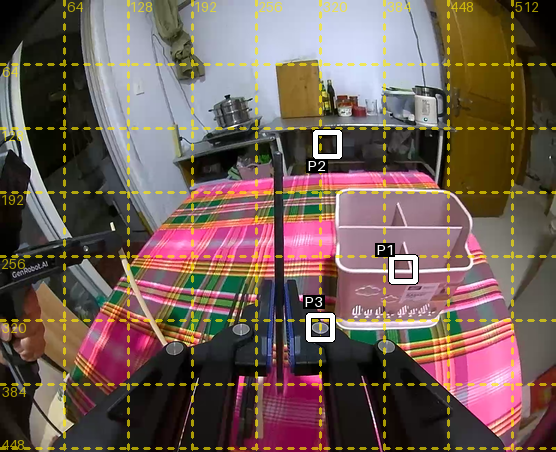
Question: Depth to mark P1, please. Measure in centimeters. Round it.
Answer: I'd estimate 19 centimetres.

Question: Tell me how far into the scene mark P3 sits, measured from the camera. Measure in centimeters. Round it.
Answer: 8 centimetres, roughly.

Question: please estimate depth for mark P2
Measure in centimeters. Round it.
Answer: 143 centimetres or so.

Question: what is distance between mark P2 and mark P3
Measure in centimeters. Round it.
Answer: About 155 centimetres apart.

